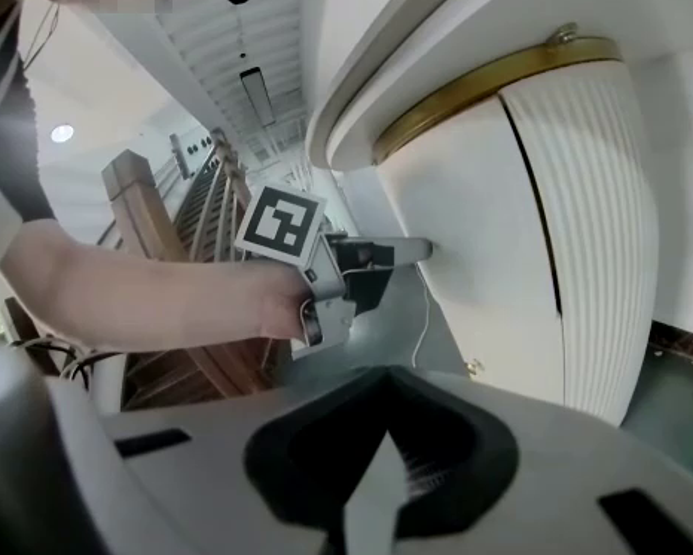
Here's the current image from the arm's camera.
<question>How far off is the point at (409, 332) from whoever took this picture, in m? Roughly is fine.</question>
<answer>~1.19m</answer>
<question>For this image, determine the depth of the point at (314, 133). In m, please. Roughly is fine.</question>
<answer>~0.20m</answer>
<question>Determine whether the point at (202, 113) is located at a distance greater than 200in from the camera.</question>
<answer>no</answer>
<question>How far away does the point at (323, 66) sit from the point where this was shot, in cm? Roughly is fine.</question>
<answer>~154cm</answer>
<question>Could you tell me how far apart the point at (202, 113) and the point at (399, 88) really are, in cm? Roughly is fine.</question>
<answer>~299cm</answer>
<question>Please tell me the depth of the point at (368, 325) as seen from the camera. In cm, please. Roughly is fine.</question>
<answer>~148cm</answer>
